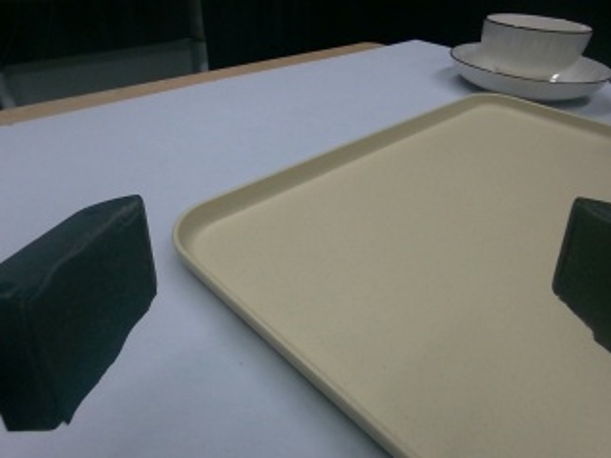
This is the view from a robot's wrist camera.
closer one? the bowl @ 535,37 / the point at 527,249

The point at 527,249.

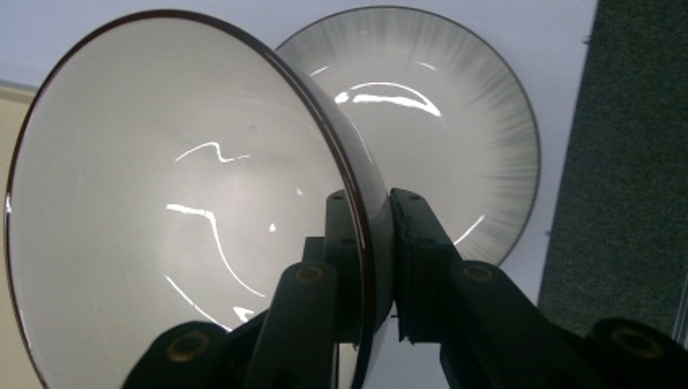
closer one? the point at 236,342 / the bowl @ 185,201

The point at 236,342.

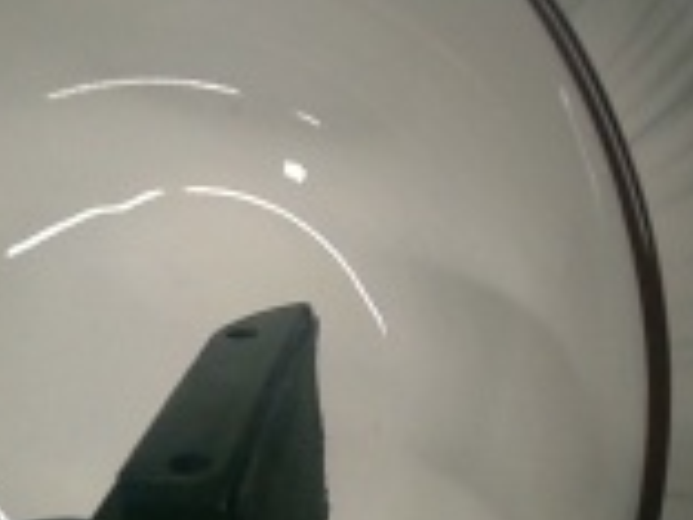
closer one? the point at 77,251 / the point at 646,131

The point at 646,131.

